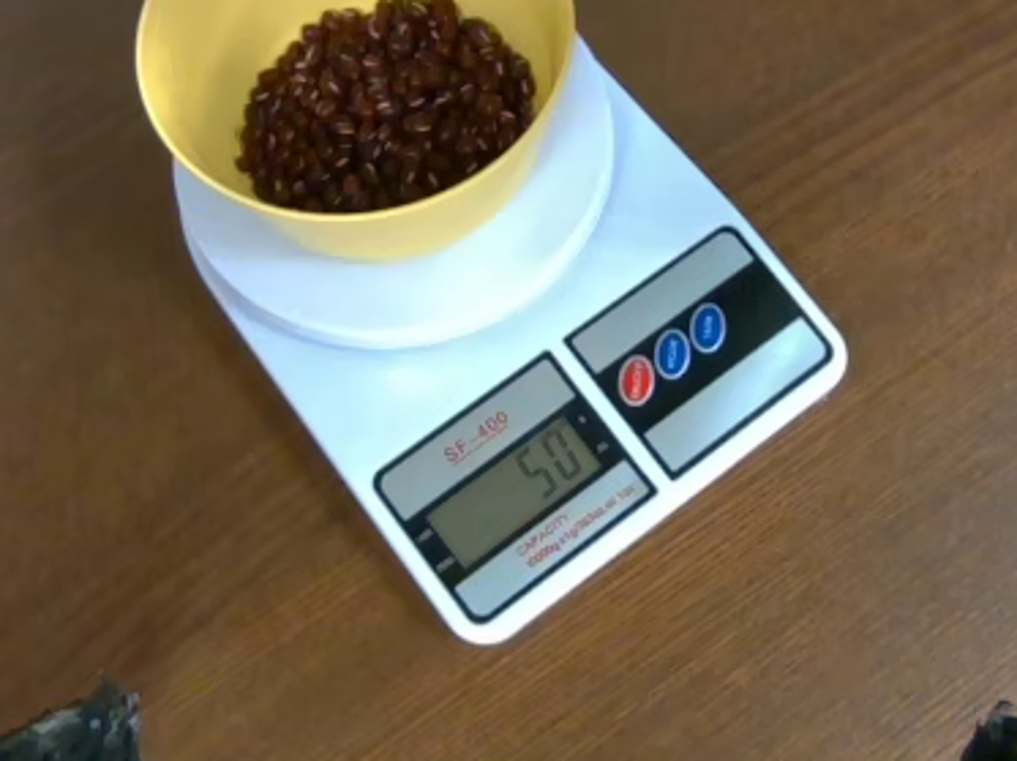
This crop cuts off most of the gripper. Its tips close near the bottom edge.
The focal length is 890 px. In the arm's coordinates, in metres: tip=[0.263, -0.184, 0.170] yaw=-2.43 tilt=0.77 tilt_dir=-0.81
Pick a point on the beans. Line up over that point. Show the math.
Beans: at (383, 102)
Spot straight below the gripper: (589, 743)
Gap right in the image ≈ -0.062 m
Gap up in the image ≈ 0.185 m
Image right, in the arm's axes = (cos(yaw), sin(yaw)) = (cos(-2.43), sin(-2.43)) = (-0.757, -0.653)
Image up, in the arm's axes = (-sin(yaw), cos(yaw)) = (0.653, -0.757)
Move = gap right · image right + gap up · image up = -0.062 · (-0.757, -0.653) + 0.185 · (0.653, -0.757) = (0.168, -0.100) m
New position = tip + move = (0.263, -0.184) + (0.168, -0.100) = (0.431, -0.284) m
Length of the move = √(0.168² + (-0.100)²) = 0.196 m
Lined up to begin with (within 0.02 m)? 0.196 ≥ 0.02, so no
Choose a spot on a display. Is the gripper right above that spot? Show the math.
Display: at (519, 475)
Spot straight below the gripper: (589, 743)
Gap right in the image ≈ -0.021 m
Gap up in the image ≈ 0.078 m
Image right, in the arm's axes = (cos(yaw), sin(yaw)) = (cos(-2.43), sin(-2.43)) = (-0.757, -0.653)
Image up, in the arm's axes = (-sin(yaw), cos(yaw)) = (0.653, -0.757)
Move = gap right · image right + gap up · image up = -0.021 · (-0.757, -0.653) + 0.078 · (0.653, -0.757) = (0.067, -0.045) m
New position = tip + move = (0.263, -0.184) + (0.067, -0.045) = (0.330, -0.229) m
Length of the move = √(0.067² + (-0.045)²) = 0.081 m
Lined up (within 0.02 m)? 0.081 ≥ 0.02, so no
